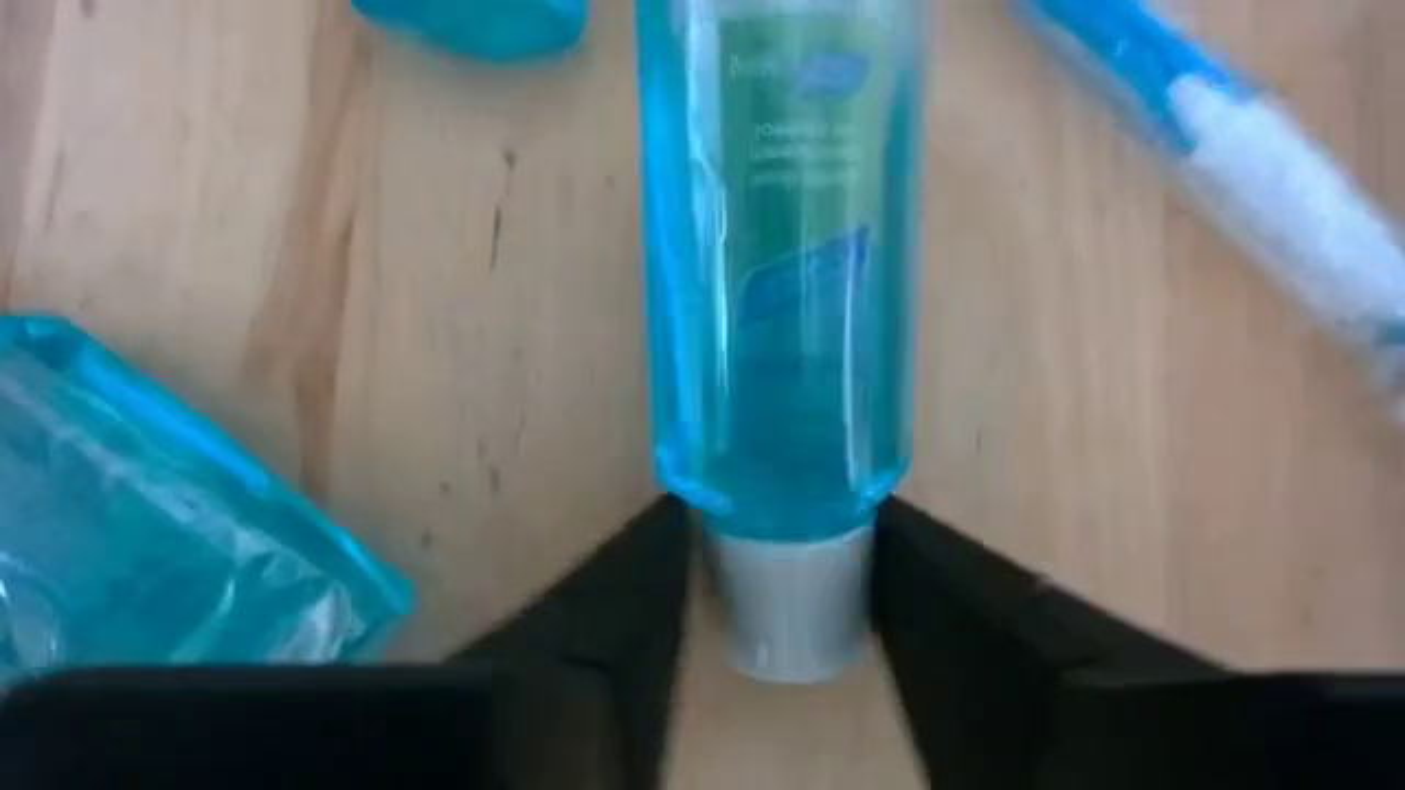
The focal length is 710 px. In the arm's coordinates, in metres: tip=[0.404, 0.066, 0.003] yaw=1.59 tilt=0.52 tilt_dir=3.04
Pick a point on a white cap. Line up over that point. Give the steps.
White cap: pixel (793, 582)
Spot straight below the gripper: (775, 518)
Gap right in the picture ≈ 0.000 m
Gap up in the picture ≈ -0.008 m
Picture right, in the arm's axes = (cos(yaw), sin(yaw)) = (cos(1.59), sin(1.59)) = (-0.019, 1.000)
Picture up, in the arm's axes = (-sin(yaw), cos(yaw)) = (-1.000, -0.019)
Move = gap right × picture right + gap up × picture up = 0.000 × (-0.019, 1.000) + (-0.008) × (-1.000, -0.019) = (0.008, 0.000) m
Goal = tip + move = (0.404, 0.066) + (0.008, 0.000) = (0.412, 0.066) m
Distance to move = √(0.008² + 0.000²) = 0.008 m
Lined up already (within 0.02 m)? 0.008 < 0.02, so yes
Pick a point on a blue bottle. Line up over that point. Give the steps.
Blue bottle: pixel (778, 77)
Spot straight below the gripper: (775, 518)
Gap right in the picture ≈ -0.005 m
Gap up in the picture ≈ 0.050 m
Picture right, in the arm's axes = (cos(yaw), sin(yaw)) = (cos(1.59), sin(1.59)) = (-0.019, 1.000)
Picture up, in the arm's axes = (-sin(yaw), cos(yaw)) = (-1.000, -0.019)
Move = gap right × picture right + gap up × picture up = -0.005 × (-0.019, 1.000) + 0.050 × (-1.000, -0.019) = (-0.050, -0.006) m
Goal = tip + move = (0.404, 0.066) + (-0.050, -0.006) = (0.354, 0.060) m
Distance to move = √((-0.050)² + (-0.006)²) = 0.050 m
Lined up already (within 0.02 m)? 0.050 ≥ 0.02, so no
